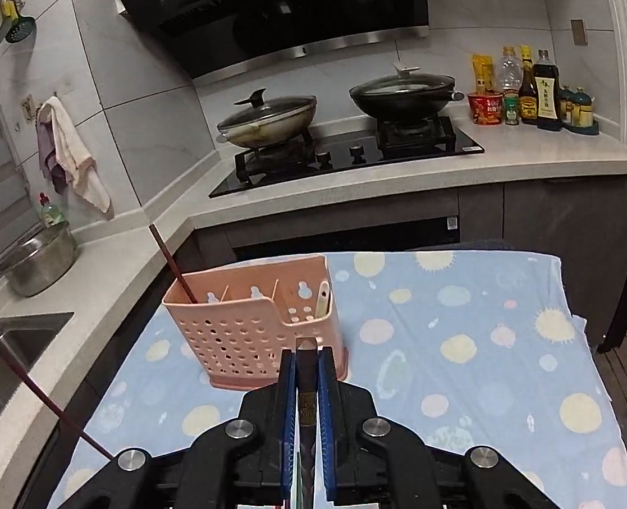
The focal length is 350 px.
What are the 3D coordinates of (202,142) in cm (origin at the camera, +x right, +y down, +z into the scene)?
(-43.4, -44.6, 128.2)

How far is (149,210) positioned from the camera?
902mm

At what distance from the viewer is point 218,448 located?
0.06 m

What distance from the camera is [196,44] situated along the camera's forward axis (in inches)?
39.90

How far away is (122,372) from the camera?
483mm

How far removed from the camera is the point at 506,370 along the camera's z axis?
0.34m

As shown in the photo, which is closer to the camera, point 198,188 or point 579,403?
point 579,403

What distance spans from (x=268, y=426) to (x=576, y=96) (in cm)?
125.7

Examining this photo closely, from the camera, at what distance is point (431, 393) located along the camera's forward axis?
0.35 metres

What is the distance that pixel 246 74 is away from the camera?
120.1 cm

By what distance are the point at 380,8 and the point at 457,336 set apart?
1044mm

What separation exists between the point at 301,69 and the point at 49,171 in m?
0.93

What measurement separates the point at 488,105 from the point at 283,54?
72.8cm

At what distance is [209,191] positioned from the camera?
102.5 centimetres

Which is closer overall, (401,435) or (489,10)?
(401,435)

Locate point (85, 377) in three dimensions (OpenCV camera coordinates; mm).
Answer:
(-386, 203, 469)

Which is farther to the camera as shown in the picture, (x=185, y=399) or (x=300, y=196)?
(x=300, y=196)
